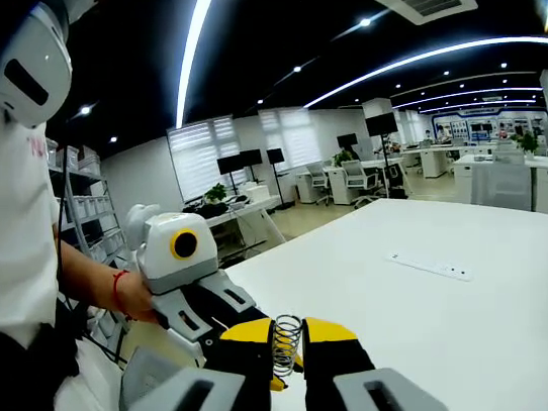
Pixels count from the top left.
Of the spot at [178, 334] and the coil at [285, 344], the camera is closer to the coil at [285, 344].
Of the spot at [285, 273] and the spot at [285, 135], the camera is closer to the spot at [285, 273].
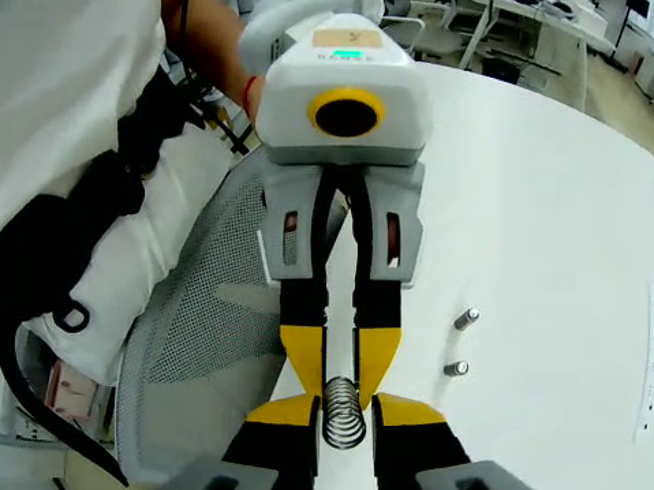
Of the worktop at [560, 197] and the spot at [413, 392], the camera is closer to the spot at [413, 392].
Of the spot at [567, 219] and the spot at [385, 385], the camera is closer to the spot at [385, 385].
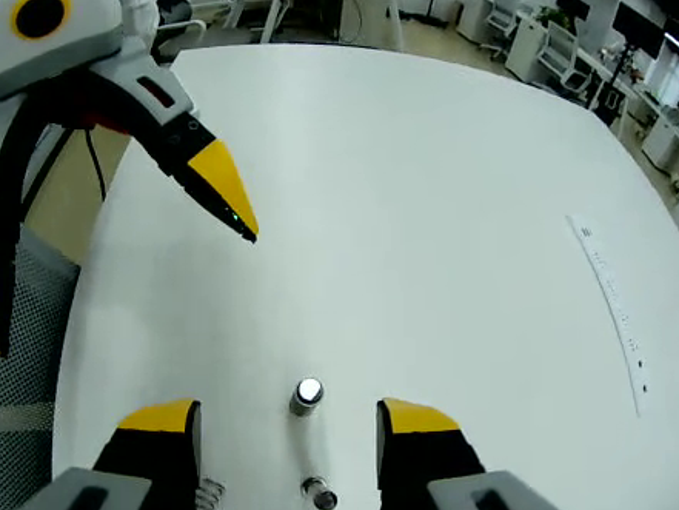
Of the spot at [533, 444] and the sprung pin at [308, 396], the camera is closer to the sprung pin at [308, 396].
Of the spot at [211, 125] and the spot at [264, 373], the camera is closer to the spot at [264, 373].
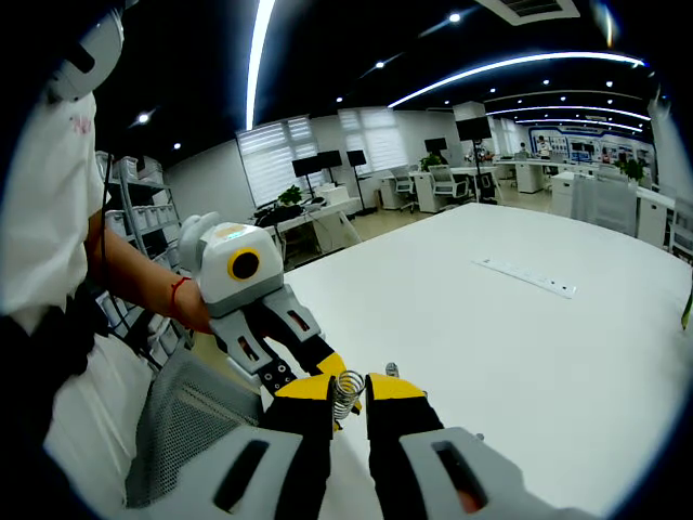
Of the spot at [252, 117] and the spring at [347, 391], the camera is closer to the spring at [347, 391].
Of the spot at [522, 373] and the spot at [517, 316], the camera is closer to the spot at [522, 373].
